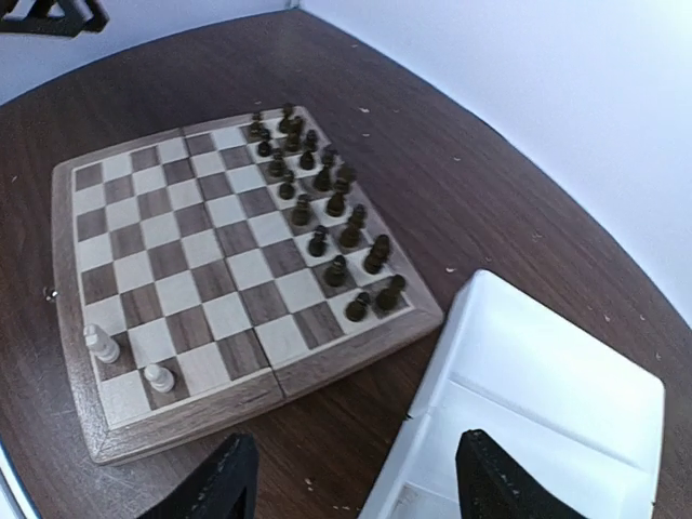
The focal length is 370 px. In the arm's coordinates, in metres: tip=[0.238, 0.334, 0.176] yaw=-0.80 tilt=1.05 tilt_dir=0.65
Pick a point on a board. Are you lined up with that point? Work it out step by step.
Board: pixel (181, 254)
Where the gripper would land, going straight down: (307, 471)
Gap right in the image ≈ -0.110 m
Gap up in the image ≈ 0.148 m
Image right, in the arm's axes = (cos(yaw), sin(yaw)) = (cos(-0.80), sin(-0.80)) = (0.697, -0.717)
Image up, in the arm's axes = (-sin(yaw), cos(yaw)) = (0.717, 0.697)
Move = gap right × image right + gap up × image up = -0.110 × (0.697, -0.717) + 0.148 × (0.717, 0.697) = (0.029, 0.182) m
Goal = tip + move = (0.238, 0.334) + (0.029, 0.182) = (0.267, 0.516) m
Distance to move = √(0.029² + 0.182²) = 0.184 m
Lined up (within 0.02 m)? 0.184 ≥ 0.02, so no
